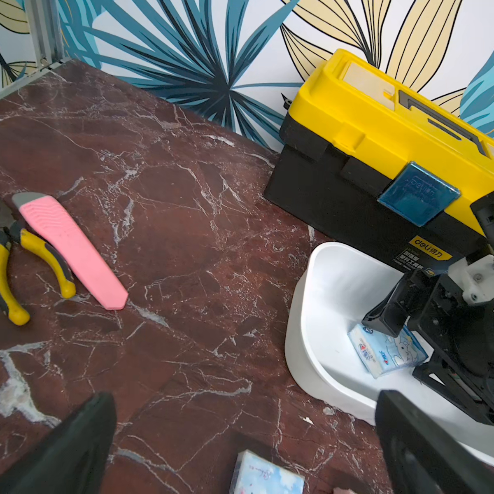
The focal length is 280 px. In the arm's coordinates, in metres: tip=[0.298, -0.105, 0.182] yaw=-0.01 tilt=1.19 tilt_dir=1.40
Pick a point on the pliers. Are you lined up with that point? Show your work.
Pliers: at (0, 257)
Going straight down, the gripper lands at: (163, 450)
Gap right in the image ≈ -0.169 m
Gap up in the image ≈ 0.127 m
Image right, in the arm's axes = (cos(yaw), sin(yaw)) = (cos(-0.01), sin(-0.01)) = (1.000, -0.010)
Image up, in the arm's axes = (-sin(yaw), cos(yaw)) = (0.010, 1.000)
Move = gap right × image right + gap up × image up = -0.169 × (1.000, -0.010) + 0.127 × (0.010, 1.000) = (-0.168, 0.129) m
Goal = tip + move = (0.298, -0.105) + (-0.168, 0.129) = (0.130, 0.024) m
Distance to move = √((-0.168)² + 0.129²) = 0.212 m
Lined up (within 0.02 m)? 0.212 ≥ 0.02, so no
